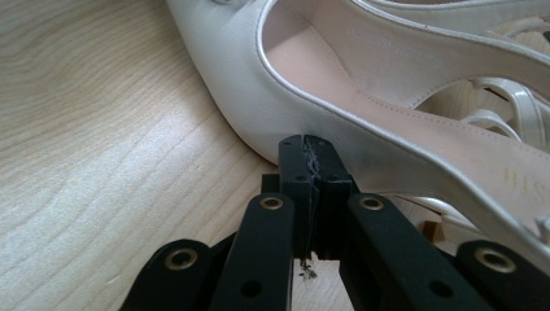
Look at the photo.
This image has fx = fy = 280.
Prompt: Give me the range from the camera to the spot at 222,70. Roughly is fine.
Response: around 4 inches

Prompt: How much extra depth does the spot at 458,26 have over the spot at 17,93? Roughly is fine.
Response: around 1 inch

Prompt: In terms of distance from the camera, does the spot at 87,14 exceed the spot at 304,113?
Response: yes

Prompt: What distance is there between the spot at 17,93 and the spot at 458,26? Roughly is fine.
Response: around 7 inches

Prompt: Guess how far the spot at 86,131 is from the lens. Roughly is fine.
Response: around 4 inches

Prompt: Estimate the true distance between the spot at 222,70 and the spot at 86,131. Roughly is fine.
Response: around 2 inches

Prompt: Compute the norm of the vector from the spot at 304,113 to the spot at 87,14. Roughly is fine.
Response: around 4 inches

